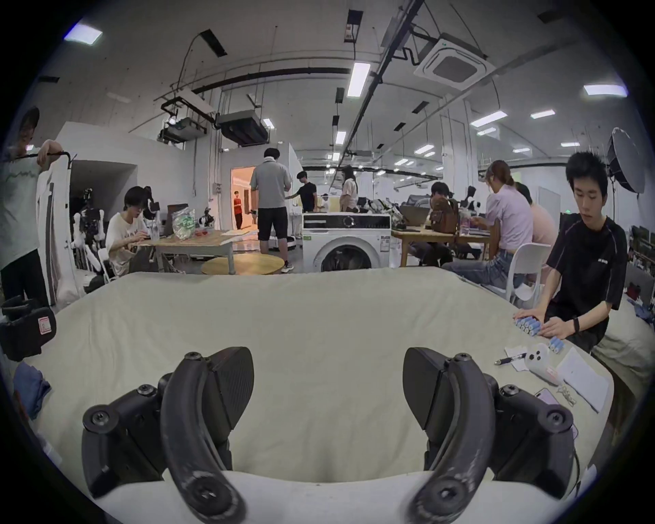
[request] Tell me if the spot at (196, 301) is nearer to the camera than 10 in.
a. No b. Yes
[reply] a.
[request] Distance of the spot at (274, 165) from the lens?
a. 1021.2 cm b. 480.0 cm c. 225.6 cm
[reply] c.
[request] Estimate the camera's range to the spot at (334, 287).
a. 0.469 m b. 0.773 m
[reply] b.
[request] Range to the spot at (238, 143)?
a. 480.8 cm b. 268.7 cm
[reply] a.
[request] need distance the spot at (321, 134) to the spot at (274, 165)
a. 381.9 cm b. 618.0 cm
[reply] b.
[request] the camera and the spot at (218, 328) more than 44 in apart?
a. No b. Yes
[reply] a.
